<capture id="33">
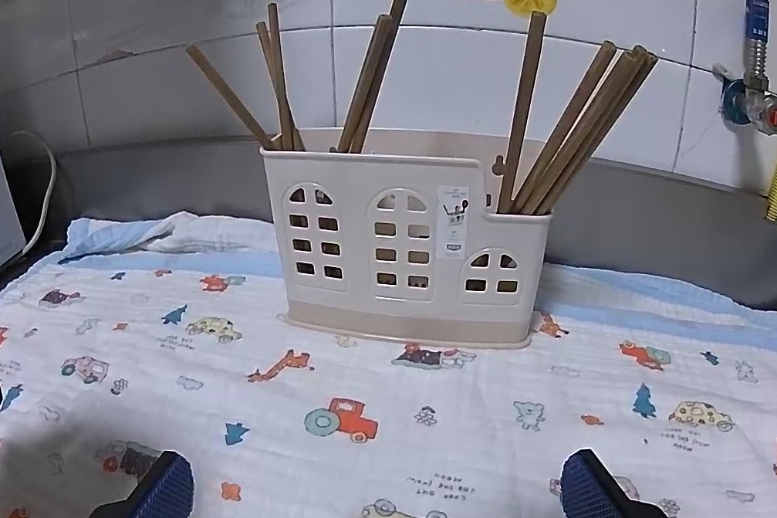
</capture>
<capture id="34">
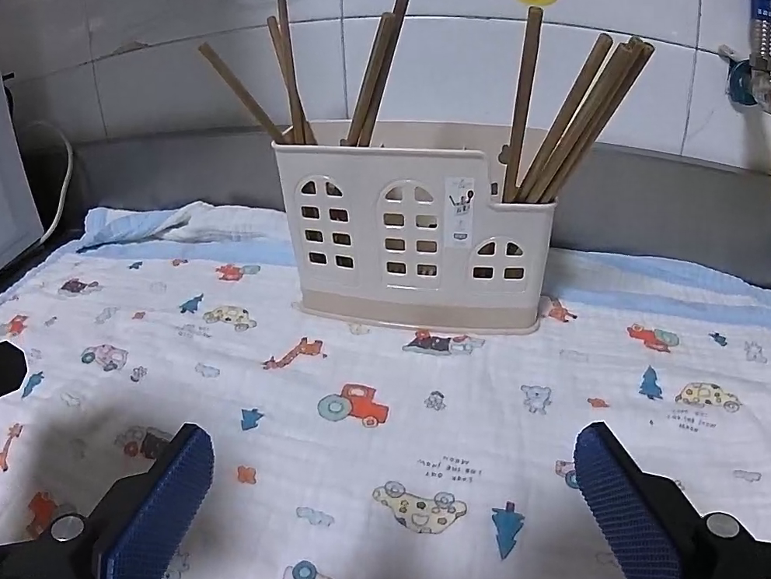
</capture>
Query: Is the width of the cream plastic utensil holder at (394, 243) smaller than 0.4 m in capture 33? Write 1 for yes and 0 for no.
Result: 1
